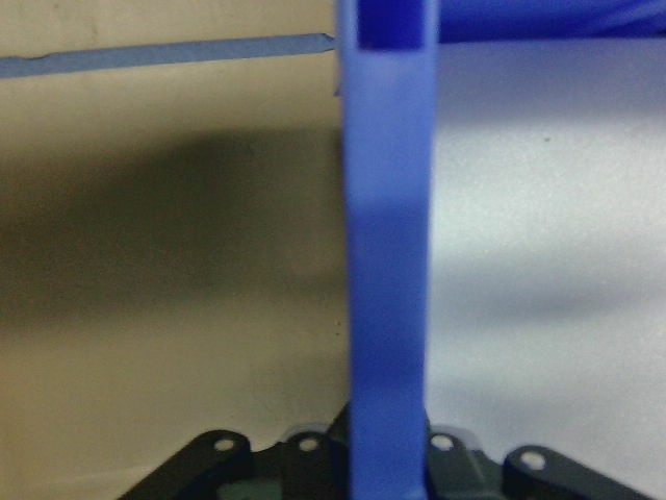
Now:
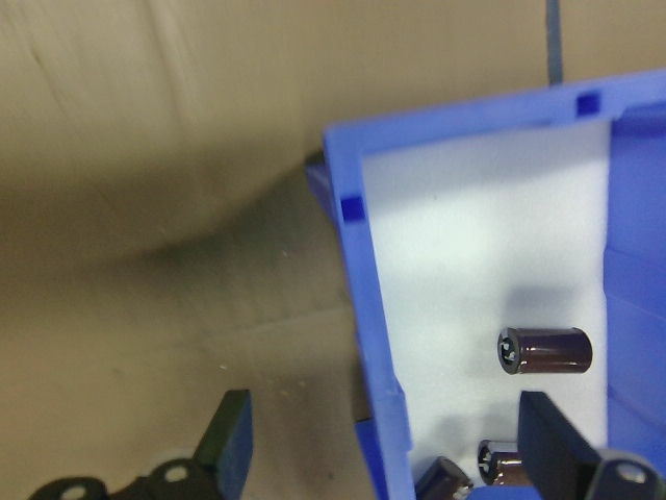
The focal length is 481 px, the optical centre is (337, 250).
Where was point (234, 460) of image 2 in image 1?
on the gripper
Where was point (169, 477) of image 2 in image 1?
on the gripper
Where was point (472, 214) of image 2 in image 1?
out of view
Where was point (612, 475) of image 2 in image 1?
on the gripper
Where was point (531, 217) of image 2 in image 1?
out of view
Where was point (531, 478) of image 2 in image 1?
on the gripper
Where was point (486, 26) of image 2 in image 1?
out of view
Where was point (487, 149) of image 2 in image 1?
out of view
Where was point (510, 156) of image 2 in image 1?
out of view
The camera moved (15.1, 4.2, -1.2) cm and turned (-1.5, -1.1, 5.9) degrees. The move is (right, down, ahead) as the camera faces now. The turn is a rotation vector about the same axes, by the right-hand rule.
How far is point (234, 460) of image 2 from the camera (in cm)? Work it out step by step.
Match in image 1: it moves with the camera, so can't triangulate
Depth ≈ 12.4 cm
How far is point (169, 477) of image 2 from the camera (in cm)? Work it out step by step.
Match in image 1: it moves with the camera, so can't triangulate
Depth ≈ 9.9 cm
